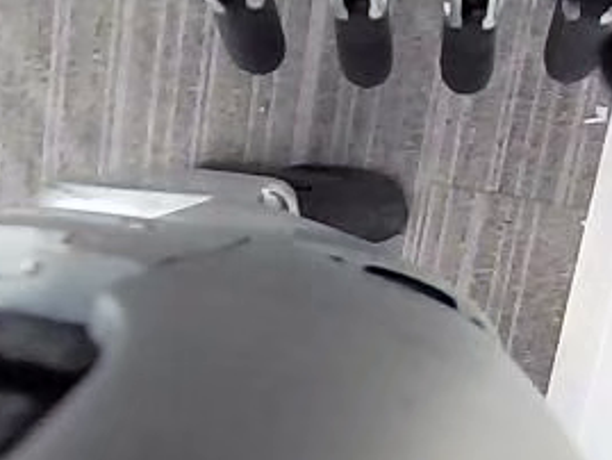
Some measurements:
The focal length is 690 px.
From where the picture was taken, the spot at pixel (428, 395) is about 14.9 centimetres away.
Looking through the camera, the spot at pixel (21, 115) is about 60.0 centimetres away.
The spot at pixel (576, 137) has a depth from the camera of 58.5 centimetres.
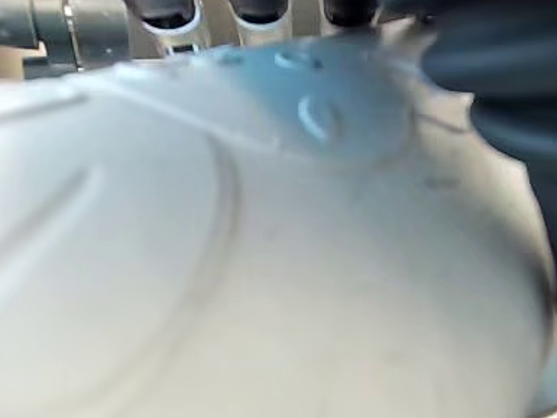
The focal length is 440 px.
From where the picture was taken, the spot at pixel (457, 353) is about 6.2 centimetres away.
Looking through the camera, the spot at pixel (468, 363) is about 6.2 centimetres away.
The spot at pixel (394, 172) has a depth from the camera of 6.6 centimetres.
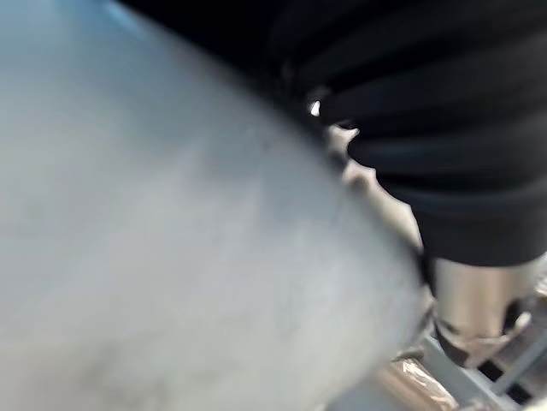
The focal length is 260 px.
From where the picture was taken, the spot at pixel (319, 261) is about 8.3 centimetres away.
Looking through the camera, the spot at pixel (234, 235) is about 6.8 centimetres away.
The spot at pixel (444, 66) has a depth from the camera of 6.1 centimetres.
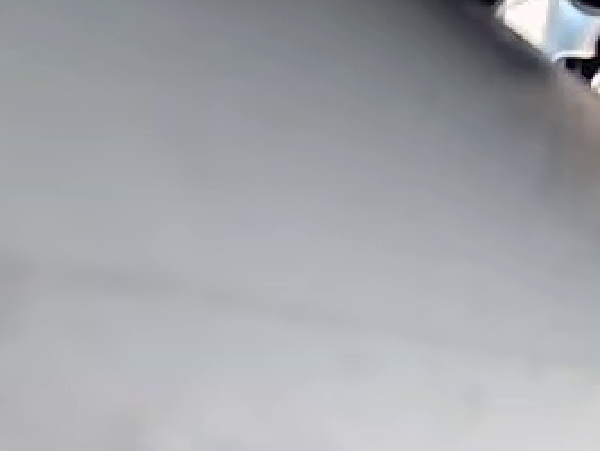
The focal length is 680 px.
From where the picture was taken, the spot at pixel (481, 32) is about 6.5 centimetres away.
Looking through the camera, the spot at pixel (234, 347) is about 5.3 centimetres away.
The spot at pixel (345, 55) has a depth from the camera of 6.1 centimetres.
